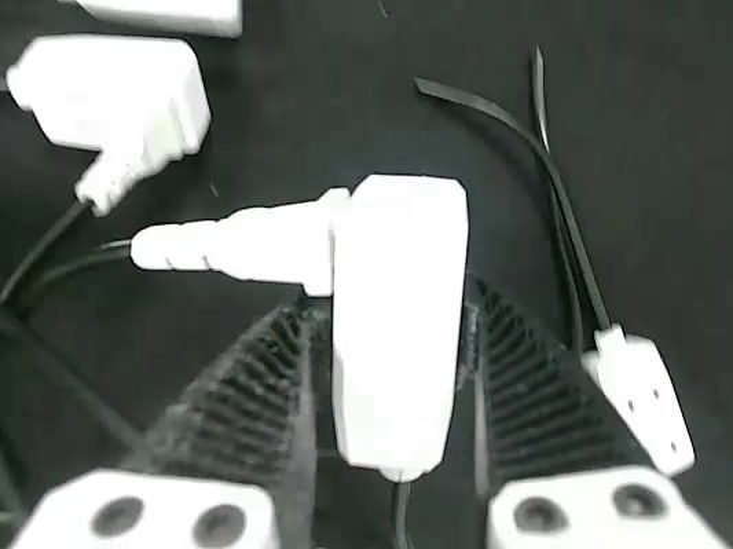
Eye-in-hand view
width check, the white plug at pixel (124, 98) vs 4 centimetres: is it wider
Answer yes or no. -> yes
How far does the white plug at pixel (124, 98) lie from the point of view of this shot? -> It's about 19.2 centimetres away.
